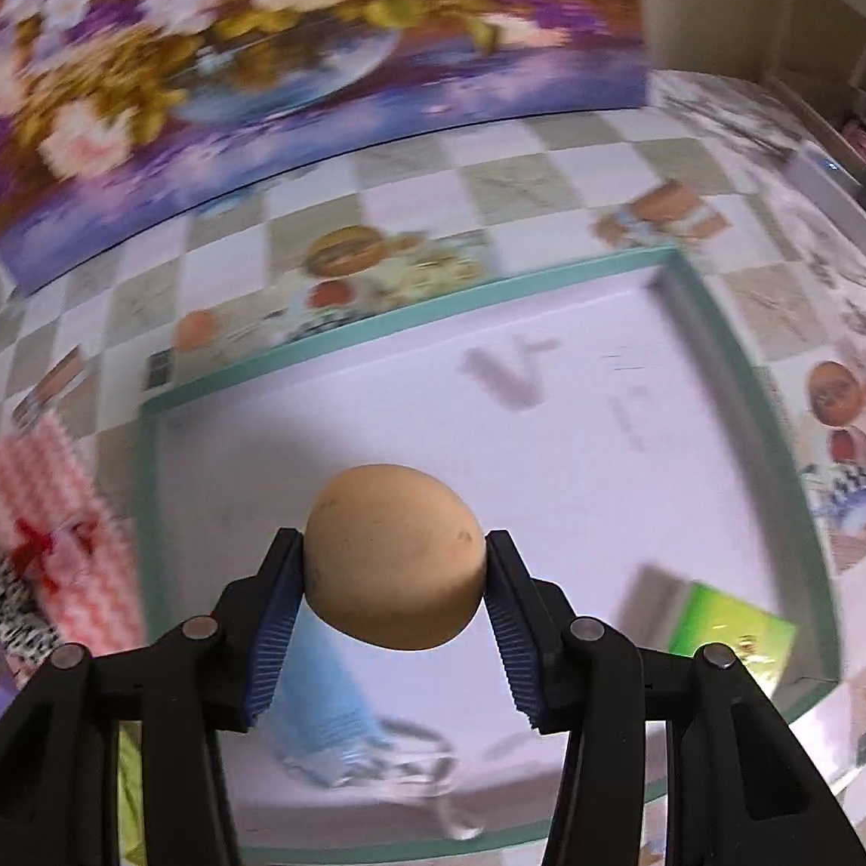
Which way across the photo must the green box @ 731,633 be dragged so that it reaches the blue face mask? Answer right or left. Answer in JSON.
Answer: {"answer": "left"}
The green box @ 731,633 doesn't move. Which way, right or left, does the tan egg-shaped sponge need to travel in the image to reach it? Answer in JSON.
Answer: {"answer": "right"}
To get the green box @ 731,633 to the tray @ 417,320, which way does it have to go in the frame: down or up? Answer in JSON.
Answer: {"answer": "up"}
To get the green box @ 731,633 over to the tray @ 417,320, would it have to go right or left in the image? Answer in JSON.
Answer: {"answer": "left"}
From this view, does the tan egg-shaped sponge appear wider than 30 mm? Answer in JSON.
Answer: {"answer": true}
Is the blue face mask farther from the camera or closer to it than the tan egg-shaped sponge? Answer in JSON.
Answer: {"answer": "farther"}
